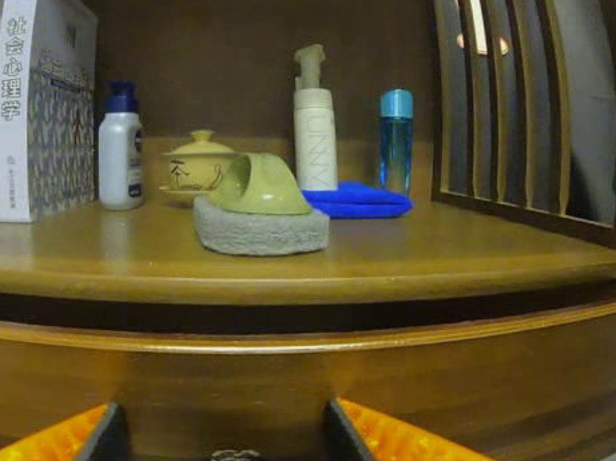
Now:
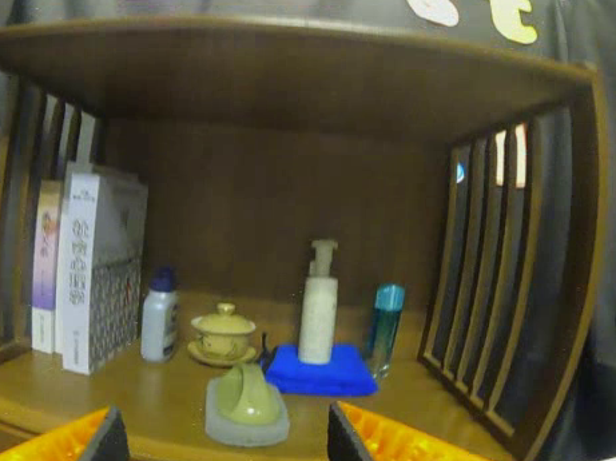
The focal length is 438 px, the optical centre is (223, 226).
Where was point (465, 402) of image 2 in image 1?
[520, 216]
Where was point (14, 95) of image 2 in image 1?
out of view
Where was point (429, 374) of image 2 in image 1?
[455, 206]
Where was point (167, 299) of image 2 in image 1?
[128, 121]
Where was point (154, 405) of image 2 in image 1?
[122, 237]
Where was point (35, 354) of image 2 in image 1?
out of view
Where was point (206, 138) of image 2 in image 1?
out of view
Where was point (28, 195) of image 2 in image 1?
out of view
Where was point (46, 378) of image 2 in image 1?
out of view
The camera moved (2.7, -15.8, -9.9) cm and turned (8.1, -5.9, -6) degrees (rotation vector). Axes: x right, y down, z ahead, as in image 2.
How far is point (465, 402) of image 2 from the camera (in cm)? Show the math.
Same point in image 1: (520, 216)
Lens distortion: too large to triangulate
Depth by eye ≈ 39.5 cm
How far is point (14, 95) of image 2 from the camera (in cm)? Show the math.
Same point in image 1: out of view, so can't triangulate
Depth by eye ≈ 41.3 cm
